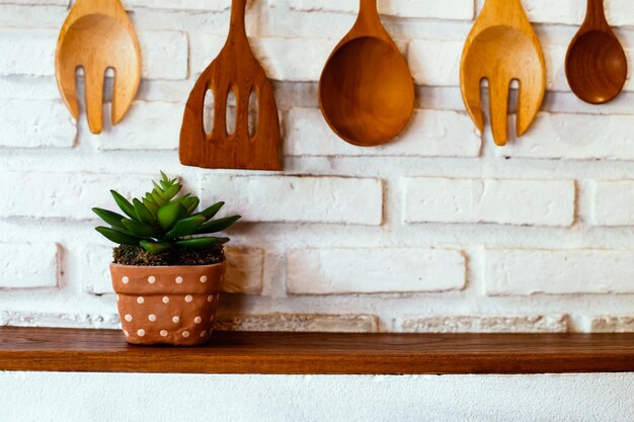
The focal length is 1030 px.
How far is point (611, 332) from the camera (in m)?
0.821
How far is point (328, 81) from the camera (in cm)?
79.2
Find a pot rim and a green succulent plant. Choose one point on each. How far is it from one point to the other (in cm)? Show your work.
Pot rim: pixel (167, 266), depth ≈ 72.6 cm
Green succulent plant: pixel (164, 220), depth ≈ 72.9 cm
Gap across the image ≈ 3.3 cm
Depth gap = 72.9 - 72.6 = 0.3 cm
Distance = √(gap across the image² + depth gap²) = √(3.3² + 0.3²) = 3.3 cm
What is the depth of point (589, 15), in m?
0.811
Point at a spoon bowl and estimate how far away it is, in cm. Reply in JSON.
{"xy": [367, 91], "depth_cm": 79.9}
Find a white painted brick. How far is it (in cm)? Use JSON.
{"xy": [406, 145], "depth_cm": 80.5}
